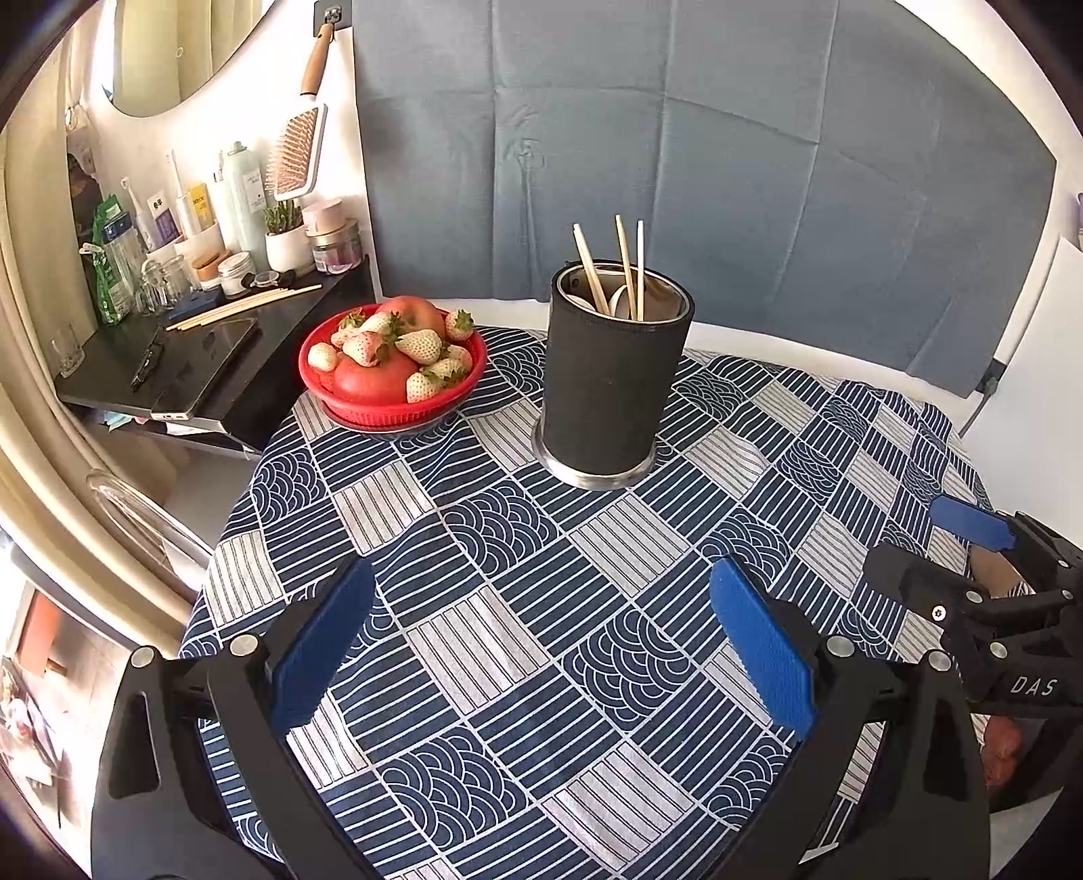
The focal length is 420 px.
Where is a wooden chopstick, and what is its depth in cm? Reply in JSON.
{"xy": [581, 242], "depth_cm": 29.8}
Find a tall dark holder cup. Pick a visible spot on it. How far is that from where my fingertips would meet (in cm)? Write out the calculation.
Where the fingertips would meet: pixel (539, 549), depth ~ 13.1 cm
Tall dark holder cup: pixel (610, 371), depth ~ 27.6 cm
Forward = object depth - fingertip depth = 27.6 - 13.1 = 14.5 cm
Right of the fingertips ~ 4.8 cm
Down from the fingertips ~ -8.1 cm
Distance = sqrt(forward**2 + right**2 + down**2) = sqrt(14.5**2 + 4.8**2 + (-8.1)**2) = 17.3 cm
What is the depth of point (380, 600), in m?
0.273
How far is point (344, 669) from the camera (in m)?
0.235
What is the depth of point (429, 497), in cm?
33.6
